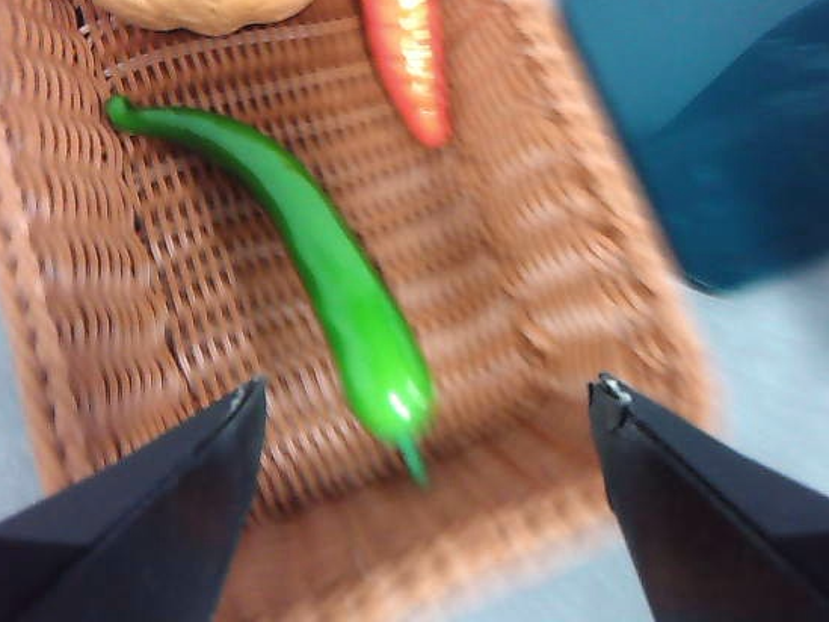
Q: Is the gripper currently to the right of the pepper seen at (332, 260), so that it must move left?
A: yes
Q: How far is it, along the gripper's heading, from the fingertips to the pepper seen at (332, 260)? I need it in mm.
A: about 101 millimeters
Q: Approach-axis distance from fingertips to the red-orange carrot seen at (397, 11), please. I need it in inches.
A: about 6.4 inches
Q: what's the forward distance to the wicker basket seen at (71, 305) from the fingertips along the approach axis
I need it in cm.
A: about 6.9 centimeters
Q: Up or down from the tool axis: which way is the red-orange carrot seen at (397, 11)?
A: up
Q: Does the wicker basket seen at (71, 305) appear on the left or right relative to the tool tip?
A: left
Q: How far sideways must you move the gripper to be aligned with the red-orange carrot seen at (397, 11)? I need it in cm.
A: left 1.3 centimeters
